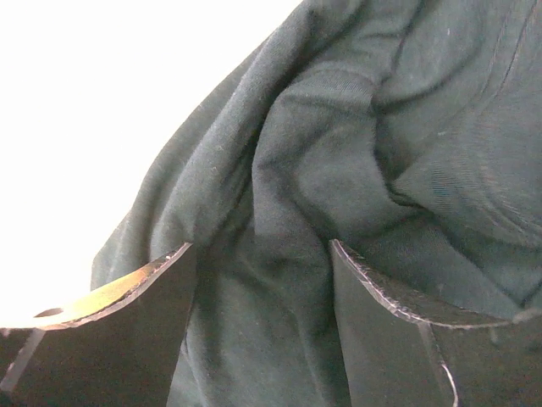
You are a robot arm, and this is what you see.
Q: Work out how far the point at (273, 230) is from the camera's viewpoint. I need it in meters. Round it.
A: I'd estimate 0.13 meters.
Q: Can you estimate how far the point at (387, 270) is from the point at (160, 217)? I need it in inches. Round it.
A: Best guess: 4 inches.
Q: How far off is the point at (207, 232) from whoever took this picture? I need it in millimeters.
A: Estimated at 141 millimeters.
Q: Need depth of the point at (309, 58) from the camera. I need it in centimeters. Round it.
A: I'd say 13 centimeters.
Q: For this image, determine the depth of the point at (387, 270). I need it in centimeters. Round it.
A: The camera is 13 centimeters from the point at (387, 270).
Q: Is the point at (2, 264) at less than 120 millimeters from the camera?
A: Nope
